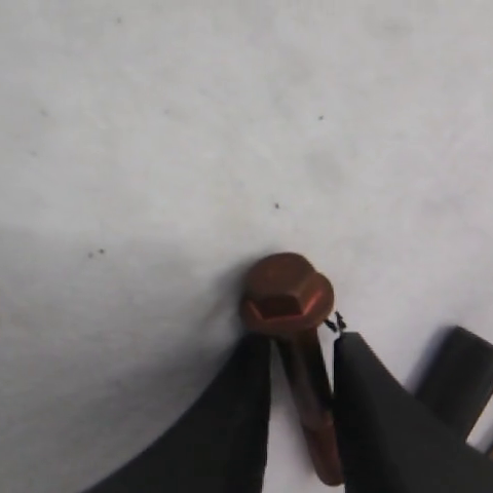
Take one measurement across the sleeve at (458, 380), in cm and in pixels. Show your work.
Physical size ≈ 2.0 cm
Edge pixels: (428, 363), (489, 399)
Size in the image = √((489 - 428)² + (399 - 363)²) = 71 px
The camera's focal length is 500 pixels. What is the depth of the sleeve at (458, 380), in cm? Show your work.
Depth = focal length · physical size / size in the image = 500 · 2.0 / 71 = 14.1 cm
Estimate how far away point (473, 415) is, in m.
0.148
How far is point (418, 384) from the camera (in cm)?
16.3
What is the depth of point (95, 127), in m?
0.093
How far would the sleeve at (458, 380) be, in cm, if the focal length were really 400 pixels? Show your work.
Depth = focal length · physical size / size in the image = 400 · 2.0 / 71 = 11.3 cm
